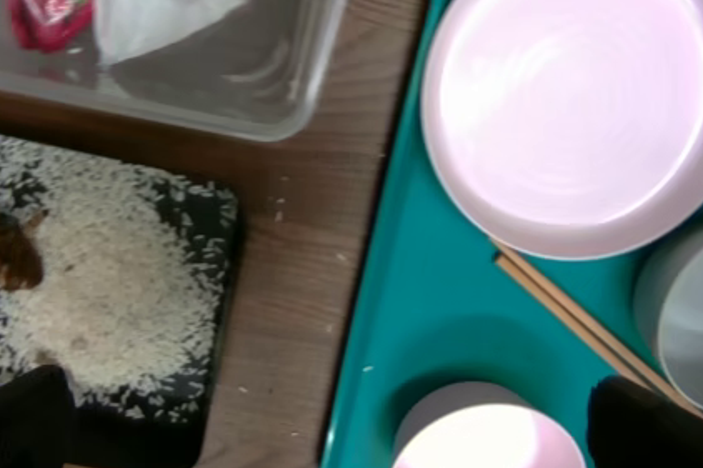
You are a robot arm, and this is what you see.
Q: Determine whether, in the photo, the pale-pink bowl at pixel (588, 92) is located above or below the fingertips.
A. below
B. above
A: B
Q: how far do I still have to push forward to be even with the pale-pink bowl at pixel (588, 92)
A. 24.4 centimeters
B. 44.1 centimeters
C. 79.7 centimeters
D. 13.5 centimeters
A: A
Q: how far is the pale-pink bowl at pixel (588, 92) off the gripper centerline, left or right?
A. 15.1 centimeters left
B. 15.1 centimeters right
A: B
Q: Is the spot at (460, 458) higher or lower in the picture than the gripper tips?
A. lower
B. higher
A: A
